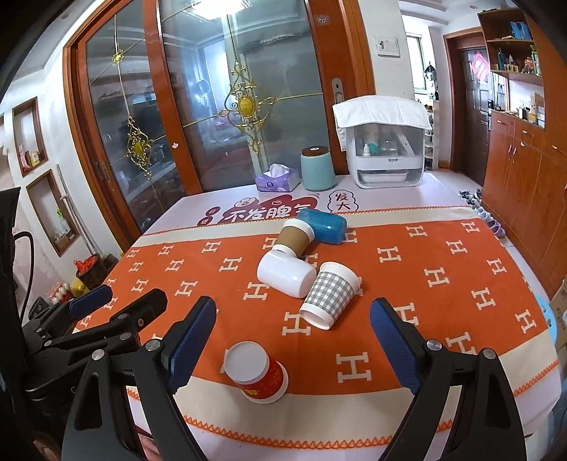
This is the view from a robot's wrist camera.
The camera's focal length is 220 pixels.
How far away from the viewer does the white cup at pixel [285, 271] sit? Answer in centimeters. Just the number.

37.5

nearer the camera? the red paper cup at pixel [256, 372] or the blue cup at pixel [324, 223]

red paper cup

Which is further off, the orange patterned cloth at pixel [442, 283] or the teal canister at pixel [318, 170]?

teal canister

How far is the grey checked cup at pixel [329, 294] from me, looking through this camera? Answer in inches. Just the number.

12.2

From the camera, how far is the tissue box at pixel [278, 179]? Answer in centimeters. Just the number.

75.5

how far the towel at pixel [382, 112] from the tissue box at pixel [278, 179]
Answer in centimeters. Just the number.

42.6

